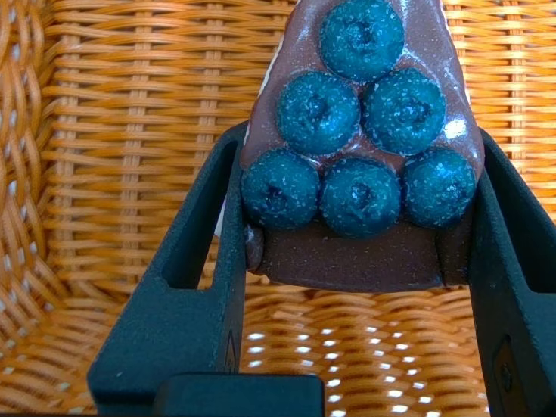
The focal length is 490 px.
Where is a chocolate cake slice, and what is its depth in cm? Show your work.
Pixel: (361, 162)
Edges: (262, 87), (464, 87)
Apparent size = 464 - 262 = 202 px
Actual size ≈ 3.7 cm
Depth = focal length * actual size / apparent size = 490 * 3.7 / 202 = 9.0 cm
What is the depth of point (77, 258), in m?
0.17
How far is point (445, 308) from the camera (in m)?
0.18
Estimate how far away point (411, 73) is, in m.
0.08
